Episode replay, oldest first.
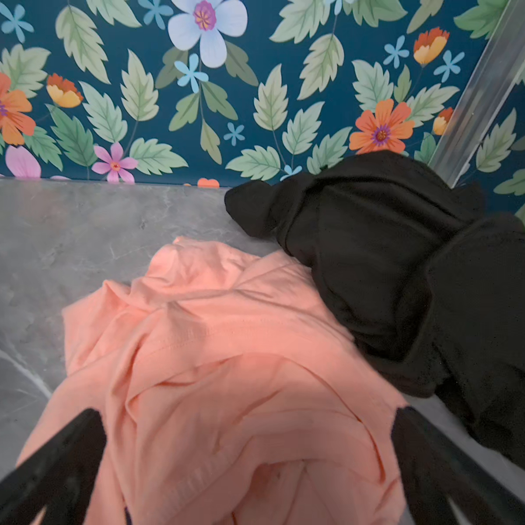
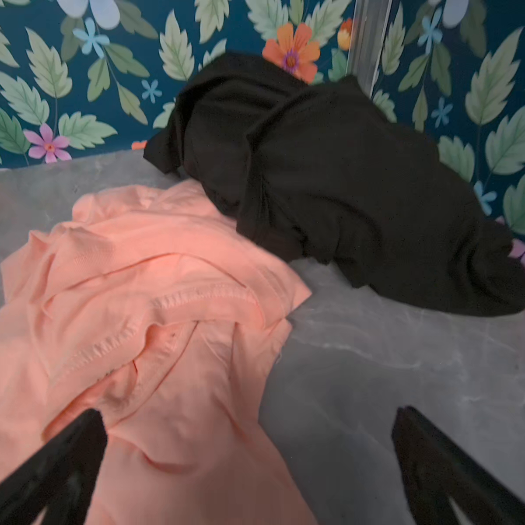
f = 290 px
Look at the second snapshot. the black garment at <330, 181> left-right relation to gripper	right
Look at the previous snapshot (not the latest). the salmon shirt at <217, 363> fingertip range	10.3 cm
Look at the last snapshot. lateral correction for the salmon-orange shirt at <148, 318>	left
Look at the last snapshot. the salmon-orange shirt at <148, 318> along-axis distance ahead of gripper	9.6 cm
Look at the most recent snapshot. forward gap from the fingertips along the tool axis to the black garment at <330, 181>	11.9 cm
